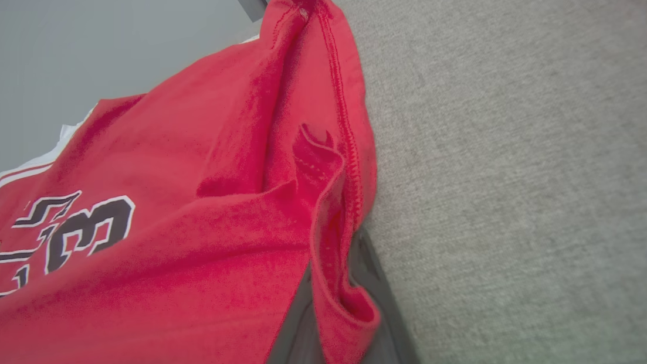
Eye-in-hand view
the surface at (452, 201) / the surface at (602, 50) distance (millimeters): 80
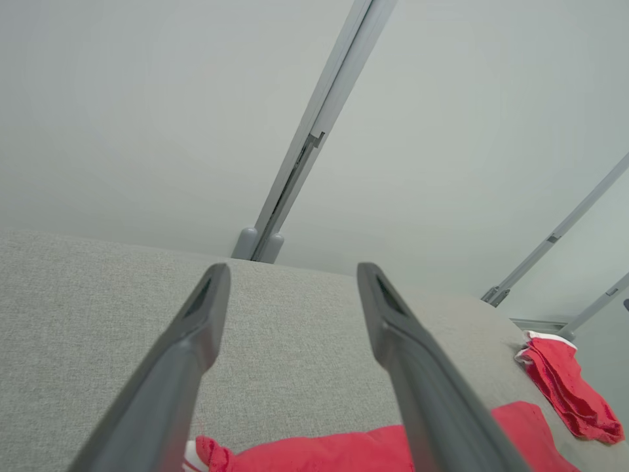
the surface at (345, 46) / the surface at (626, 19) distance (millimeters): 729
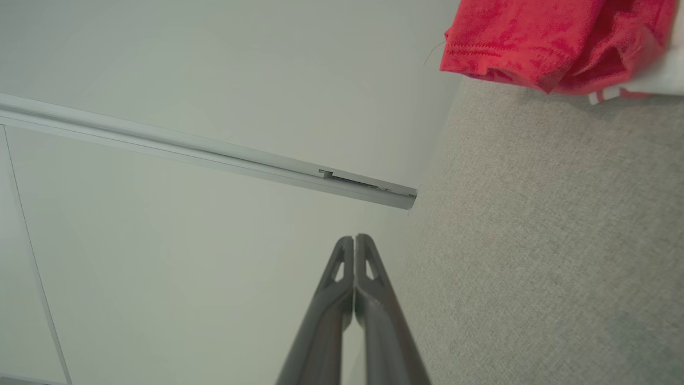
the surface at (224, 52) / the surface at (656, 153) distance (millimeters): 693
